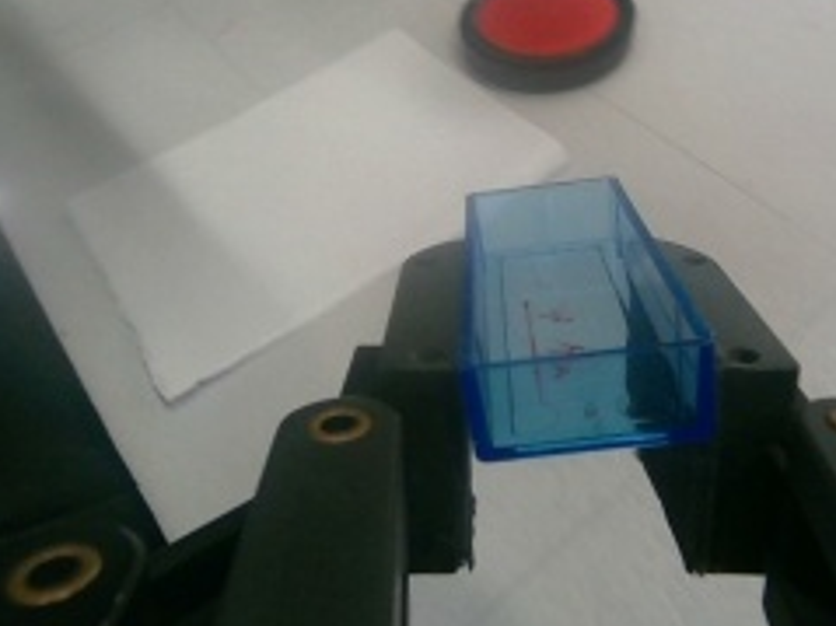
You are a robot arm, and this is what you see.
Prompt: How far does the sheet extend at its longest? Measure in cm.
Response: 14.7 cm

Prompt: Tell me the distance between the camera and the sheet. Measure in cm.
Response: 26.6 cm

